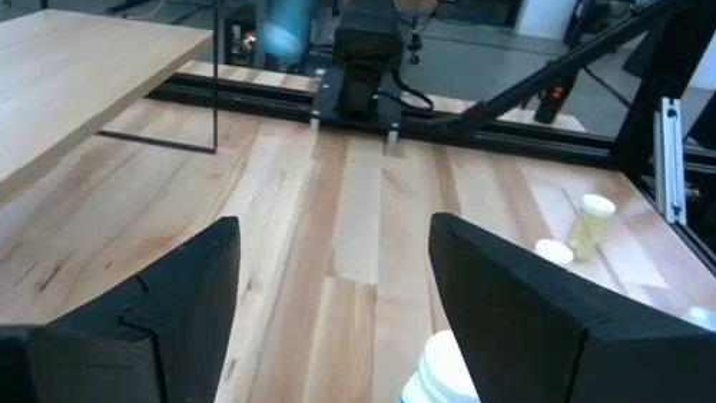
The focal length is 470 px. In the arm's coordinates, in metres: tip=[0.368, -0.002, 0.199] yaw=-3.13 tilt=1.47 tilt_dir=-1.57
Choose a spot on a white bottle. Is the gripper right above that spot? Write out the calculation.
White bottle: at (440, 386)
Where the gripper would land: below the image
Gap right in the image ~ 0.075 m
Gap up in the image ~ 0.059 m
Image right, in the arm's axes = (cos(yaw), sin(yaw)) = (cos(-3.13), sin(-3.13)) = (-1.000, -0.012)
Image up, in the arm's axes = (-sin(yaw), cos(yaw)) = (0.012, -1.000)
Move = gap right * image right + gap up * image up = 0.075 * (-1.000, -0.012) + 0.059 * (0.012, -1.000) = (-0.074, -0.060) m
New position = tip + move = (0.368, -0.002) + (-0.074, -0.060) = (0.294, -0.062) m
Distance to move = sqrt((-0.074)**2 + (-0.060)**2) = 0.095 m
Lined up (within 0.02 m)? 0.095 >= 0.02, so no
